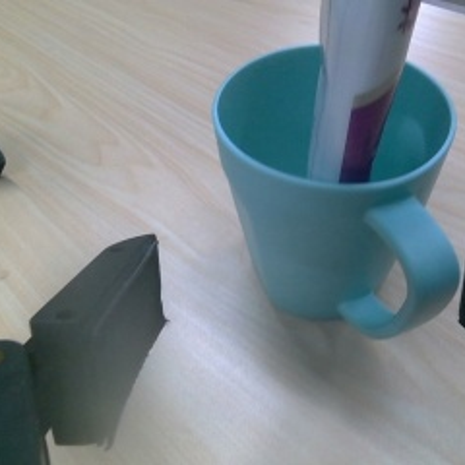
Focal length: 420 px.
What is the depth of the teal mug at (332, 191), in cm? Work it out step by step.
Physical span ~ 6.8 cm
Endpoints: (234, 193), (432, 190)
Span in pixels = sqrt((432 - 234)**2 + (193 - 190)**2) = 198 px
Depth = focal length * physical span / span in pixels = 420 * 6.8 / 198 = 14.4 cm
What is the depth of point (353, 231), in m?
0.14
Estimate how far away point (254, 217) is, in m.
0.16
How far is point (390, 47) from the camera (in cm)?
9.2
